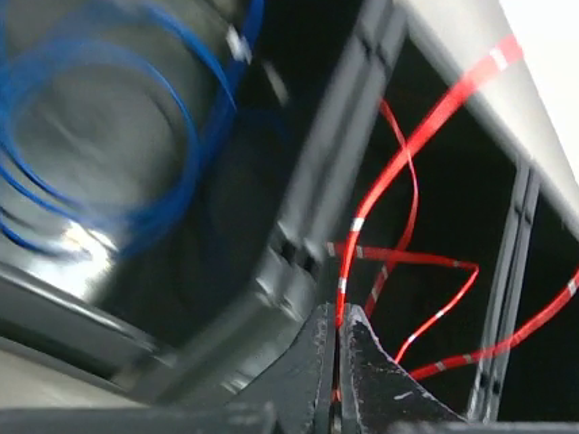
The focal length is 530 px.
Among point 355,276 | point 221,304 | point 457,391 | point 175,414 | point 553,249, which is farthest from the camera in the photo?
point 553,249

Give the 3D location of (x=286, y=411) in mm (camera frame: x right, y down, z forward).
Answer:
(0, 28, 75)

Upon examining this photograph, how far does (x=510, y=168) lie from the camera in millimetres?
269

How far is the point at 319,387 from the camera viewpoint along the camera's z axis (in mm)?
87

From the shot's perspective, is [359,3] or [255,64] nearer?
[359,3]

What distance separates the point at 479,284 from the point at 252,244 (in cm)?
13.0

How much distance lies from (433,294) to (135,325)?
14.6 centimetres

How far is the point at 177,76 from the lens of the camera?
0.237 meters

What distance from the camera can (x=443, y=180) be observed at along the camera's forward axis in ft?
0.989

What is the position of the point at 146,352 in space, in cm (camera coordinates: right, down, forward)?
(-4.5, 4.3, 16.9)

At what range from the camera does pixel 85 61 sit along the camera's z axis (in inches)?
8.42

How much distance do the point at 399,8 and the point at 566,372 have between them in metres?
0.242

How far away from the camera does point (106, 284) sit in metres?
0.206

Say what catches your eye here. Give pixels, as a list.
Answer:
- blue cable coil [72, 129]
- red cable [415, 149]

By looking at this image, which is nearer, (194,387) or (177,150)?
(194,387)

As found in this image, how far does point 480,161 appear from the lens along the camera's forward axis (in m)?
0.276

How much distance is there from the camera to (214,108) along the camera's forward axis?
245mm

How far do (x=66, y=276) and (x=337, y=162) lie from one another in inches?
4.20
